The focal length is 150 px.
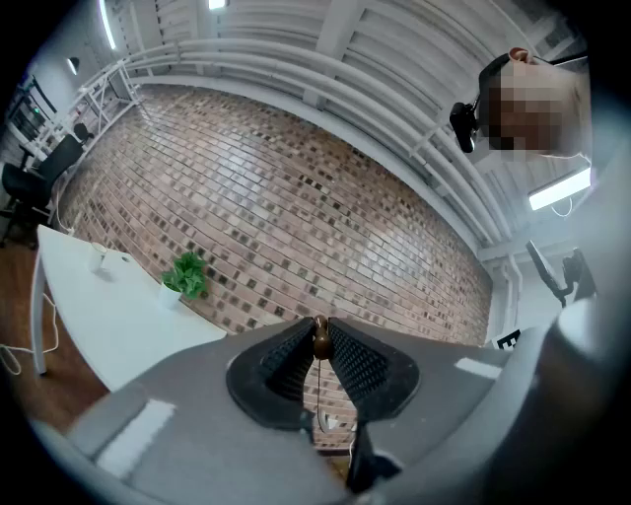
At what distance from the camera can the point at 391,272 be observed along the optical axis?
975 mm

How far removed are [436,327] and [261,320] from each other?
4.559 feet

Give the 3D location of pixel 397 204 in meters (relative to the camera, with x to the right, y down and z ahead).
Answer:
(0.666, -0.364, 1.133)

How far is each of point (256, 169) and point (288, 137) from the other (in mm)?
398

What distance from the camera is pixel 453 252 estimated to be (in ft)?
4.127

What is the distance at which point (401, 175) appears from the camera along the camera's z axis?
1.228 m

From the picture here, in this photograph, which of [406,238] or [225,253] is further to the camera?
[406,238]

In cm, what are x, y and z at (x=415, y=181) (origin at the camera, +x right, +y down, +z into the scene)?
(98.1, -66.7, 127.2)

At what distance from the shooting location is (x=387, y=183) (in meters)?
1.155

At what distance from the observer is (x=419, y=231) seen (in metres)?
1.146

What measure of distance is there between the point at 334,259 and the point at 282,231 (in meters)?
0.348

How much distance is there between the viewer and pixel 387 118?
3.015 ft

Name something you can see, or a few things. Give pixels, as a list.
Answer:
- spoon [320,341]
- cup [99,258]

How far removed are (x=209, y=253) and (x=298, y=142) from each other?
3.260ft

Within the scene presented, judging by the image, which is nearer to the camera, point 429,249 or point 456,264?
point 429,249

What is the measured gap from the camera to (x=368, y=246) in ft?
3.163

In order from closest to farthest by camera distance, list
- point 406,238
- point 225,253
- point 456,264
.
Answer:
1. point 225,253
2. point 406,238
3. point 456,264

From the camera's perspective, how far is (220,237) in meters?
0.734
